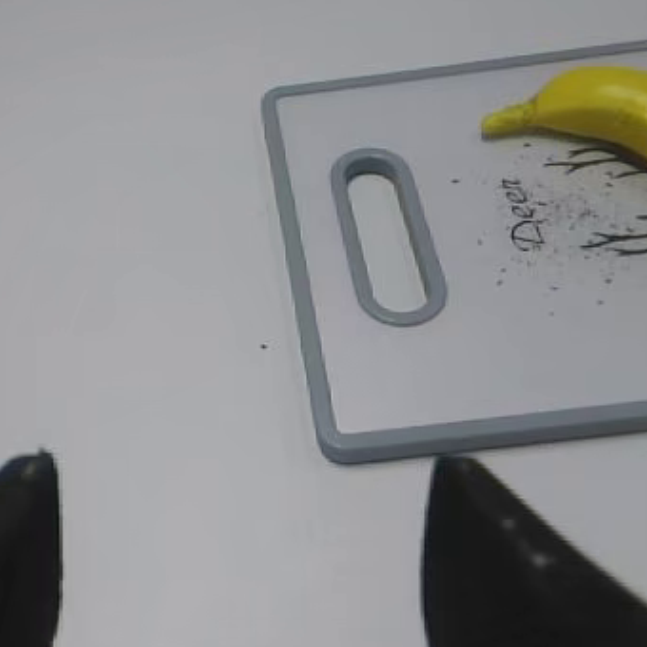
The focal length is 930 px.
Operator: Please report the left/right offset of the banana from the gripper.
A: left by 19 cm B: right by 19 cm
Robot: B
Operator: fingertips to the banana, forward component along the gripper's pointing direction only?
A: 66 cm B: 34 cm C: 250 cm D: 128 cm
Robot: B
